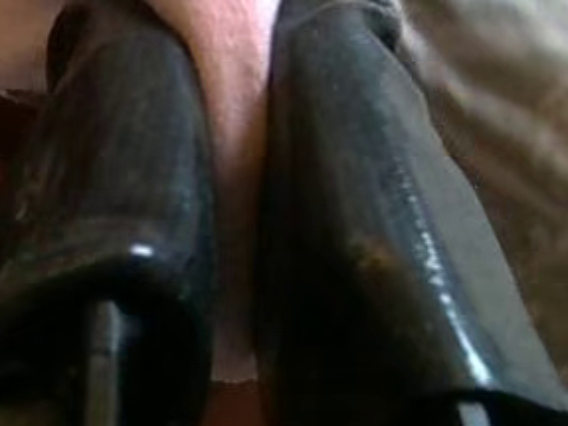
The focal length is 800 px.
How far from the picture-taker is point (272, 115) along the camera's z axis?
0.209ft

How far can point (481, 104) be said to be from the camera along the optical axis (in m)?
0.43

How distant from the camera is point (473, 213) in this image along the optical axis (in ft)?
0.23

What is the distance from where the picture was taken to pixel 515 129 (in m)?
0.43

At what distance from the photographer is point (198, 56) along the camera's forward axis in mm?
63

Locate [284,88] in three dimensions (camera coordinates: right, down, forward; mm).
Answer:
(0, -10, 63)

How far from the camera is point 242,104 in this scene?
0.207 feet

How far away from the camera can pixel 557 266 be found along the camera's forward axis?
0.48 metres

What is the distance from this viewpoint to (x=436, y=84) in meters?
0.44

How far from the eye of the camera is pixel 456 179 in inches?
2.63
